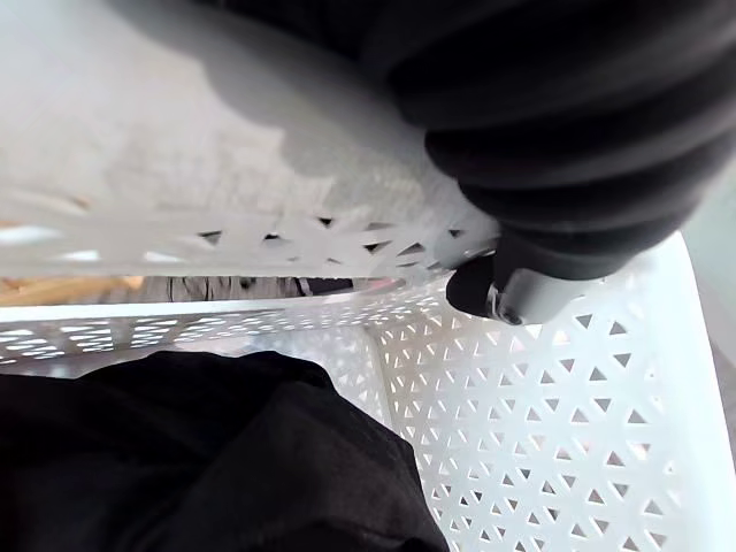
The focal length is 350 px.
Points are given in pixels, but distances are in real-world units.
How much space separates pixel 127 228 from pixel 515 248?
0.261ft

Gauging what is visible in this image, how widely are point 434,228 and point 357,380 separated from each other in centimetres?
21.3

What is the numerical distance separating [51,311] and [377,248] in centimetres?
12.1

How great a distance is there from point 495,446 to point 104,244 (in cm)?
19.6

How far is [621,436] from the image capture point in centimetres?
12.9

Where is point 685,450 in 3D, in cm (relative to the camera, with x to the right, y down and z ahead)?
(9.8, 5.2, 11.0)

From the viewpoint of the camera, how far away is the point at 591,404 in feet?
0.456

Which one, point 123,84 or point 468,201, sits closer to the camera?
point 123,84

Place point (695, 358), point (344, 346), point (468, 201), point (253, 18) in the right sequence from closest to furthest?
1. point (253, 18)
2. point (468, 201)
3. point (695, 358)
4. point (344, 346)

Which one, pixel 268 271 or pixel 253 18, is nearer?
pixel 253 18

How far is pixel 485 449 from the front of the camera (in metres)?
0.196

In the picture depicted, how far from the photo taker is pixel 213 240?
7.3 cm

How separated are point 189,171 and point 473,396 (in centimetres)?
18.9

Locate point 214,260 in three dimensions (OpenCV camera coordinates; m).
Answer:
(-0.037, -0.006, 0.080)

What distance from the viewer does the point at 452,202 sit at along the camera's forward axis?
0.078 metres

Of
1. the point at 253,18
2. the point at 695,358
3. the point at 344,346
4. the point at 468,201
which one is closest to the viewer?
the point at 253,18

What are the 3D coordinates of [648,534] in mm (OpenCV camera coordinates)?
(96, 87, 121)

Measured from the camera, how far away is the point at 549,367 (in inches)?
6.14

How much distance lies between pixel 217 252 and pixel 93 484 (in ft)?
0.417

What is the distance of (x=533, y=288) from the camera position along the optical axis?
0.279 feet

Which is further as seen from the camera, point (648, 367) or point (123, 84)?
point (648, 367)

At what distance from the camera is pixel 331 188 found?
0.213 feet

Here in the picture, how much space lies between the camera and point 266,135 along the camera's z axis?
5.2 centimetres
